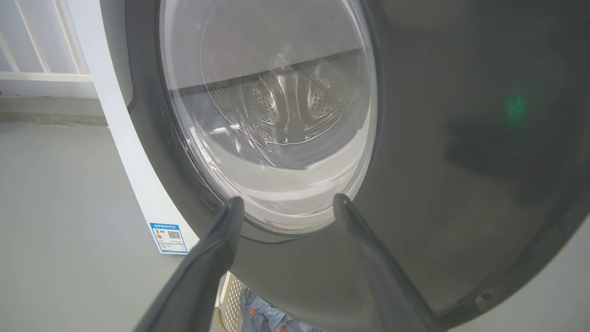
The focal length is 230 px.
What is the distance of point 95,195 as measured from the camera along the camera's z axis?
0.72 meters

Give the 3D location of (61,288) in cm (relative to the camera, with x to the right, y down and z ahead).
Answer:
(-51.5, 28.0, 47.3)

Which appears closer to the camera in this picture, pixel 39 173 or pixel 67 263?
pixel 67 263

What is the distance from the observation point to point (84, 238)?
23.15 inches

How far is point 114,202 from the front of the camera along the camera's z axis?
706 mm

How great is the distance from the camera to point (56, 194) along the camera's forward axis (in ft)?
2.31

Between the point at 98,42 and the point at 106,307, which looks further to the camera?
the point at 106,307

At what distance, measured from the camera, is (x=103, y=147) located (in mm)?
955

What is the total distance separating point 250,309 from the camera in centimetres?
42.3

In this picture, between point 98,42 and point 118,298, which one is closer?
point 98,42

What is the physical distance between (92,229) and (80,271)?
0.14 metres

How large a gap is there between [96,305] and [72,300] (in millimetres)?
55

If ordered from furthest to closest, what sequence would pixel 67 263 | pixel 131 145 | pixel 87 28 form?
pixel 67 263 > pixel 131 145 > pixel 87 28

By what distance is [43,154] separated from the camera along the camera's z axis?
864mm

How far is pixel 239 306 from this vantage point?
465 millimetres

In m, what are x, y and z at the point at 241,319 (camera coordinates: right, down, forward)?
(-0.106, 0.315, 0.451)

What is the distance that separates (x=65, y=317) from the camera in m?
0.43

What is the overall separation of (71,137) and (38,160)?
173 mm

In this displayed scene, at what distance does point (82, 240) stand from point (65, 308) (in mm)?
187

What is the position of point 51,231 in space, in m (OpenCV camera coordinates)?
(-0.664, 0.189, 0.591)

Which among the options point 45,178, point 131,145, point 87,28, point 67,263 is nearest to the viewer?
point 87,28

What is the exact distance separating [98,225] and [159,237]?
0.853 ft

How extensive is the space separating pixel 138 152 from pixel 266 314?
1.215ft
